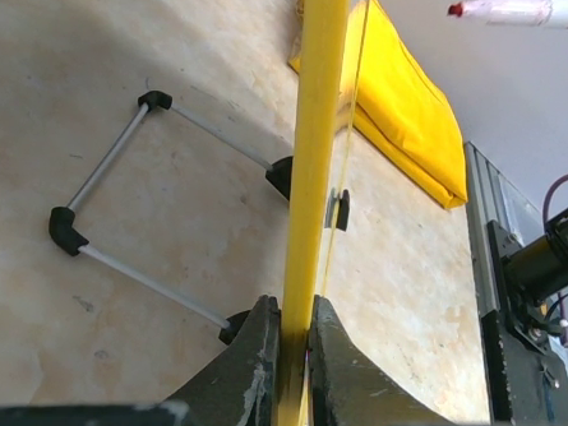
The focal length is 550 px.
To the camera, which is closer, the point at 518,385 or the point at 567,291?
the point at 518,385

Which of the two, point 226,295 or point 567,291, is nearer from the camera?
point 226,295

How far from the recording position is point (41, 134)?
296 millimetres

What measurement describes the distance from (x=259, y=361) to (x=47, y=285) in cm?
17.8

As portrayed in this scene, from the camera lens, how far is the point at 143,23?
43.2 centimetres

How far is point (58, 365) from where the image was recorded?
0.23 m

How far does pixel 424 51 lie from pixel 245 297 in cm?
61.4

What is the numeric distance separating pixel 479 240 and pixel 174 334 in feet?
1.56

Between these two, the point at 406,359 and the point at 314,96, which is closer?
the point at 314,96

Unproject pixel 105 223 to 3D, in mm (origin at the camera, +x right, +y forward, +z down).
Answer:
(-93, 288, 6)

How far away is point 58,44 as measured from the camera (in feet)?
1.15

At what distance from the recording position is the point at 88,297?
10.05 inches

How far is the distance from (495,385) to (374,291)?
153mm

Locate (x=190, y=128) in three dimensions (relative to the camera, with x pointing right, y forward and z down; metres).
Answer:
(-0.065, 0.391, -0.059)

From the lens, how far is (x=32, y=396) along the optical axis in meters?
0.21

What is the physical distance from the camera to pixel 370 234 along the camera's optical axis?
480mm

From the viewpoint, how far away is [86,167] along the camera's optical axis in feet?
0.99

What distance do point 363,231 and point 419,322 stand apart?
89 mm

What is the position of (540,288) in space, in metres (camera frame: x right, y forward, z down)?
(0.284, 0.600, 0.084)

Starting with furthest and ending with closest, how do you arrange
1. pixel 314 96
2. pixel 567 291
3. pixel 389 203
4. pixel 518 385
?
1. pixel 567 291
2. pixel 389 203
3. pixel 518 385
4. pixel 314 96

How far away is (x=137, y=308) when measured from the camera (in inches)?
10.59

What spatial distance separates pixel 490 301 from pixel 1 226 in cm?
46.7

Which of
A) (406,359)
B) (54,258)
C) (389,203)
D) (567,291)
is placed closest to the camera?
(54,258)
